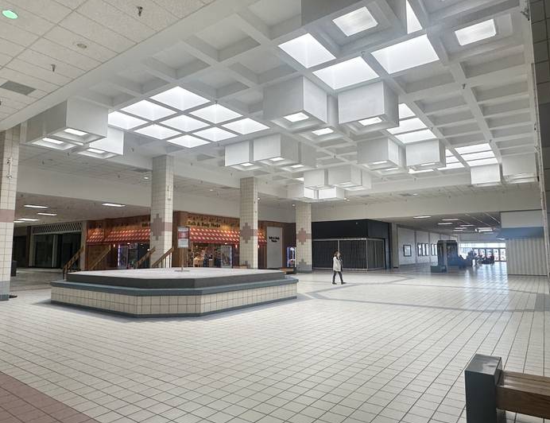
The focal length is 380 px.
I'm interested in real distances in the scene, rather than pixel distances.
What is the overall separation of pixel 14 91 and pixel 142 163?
7247 millimetres

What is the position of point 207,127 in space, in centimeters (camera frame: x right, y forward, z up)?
(-202, 1140, 253)

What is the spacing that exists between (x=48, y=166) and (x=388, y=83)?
13.7 metres

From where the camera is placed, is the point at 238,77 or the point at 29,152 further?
the point at 29,152

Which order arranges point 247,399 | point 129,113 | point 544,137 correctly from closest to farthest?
point 544,137 → point 247,399 → point 129,113

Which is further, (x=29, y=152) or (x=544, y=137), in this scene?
(x=29, y=152)

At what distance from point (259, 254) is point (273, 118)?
19483 millimetres

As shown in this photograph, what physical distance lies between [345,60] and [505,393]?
614cm

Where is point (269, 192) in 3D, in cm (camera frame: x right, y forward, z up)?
(-34, 2169, 107)

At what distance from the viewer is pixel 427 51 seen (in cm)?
715

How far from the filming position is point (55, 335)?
6374 millimetres

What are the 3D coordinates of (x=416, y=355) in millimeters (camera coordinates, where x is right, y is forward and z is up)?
(1902, 5135, -1919)

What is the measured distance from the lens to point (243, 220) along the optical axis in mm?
18762

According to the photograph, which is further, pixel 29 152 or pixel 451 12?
pixel 29 152

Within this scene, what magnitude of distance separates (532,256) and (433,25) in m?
19.1

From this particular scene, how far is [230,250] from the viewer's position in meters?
25.5

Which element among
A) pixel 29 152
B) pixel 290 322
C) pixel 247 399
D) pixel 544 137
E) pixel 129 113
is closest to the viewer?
pixel 544 137

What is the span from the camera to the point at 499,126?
37.0ft

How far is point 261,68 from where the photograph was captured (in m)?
8.30

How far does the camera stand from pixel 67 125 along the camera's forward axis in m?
9.30

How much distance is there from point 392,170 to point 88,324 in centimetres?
1148

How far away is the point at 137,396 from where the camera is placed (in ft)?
12.2

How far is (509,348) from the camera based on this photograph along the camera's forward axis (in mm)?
5466
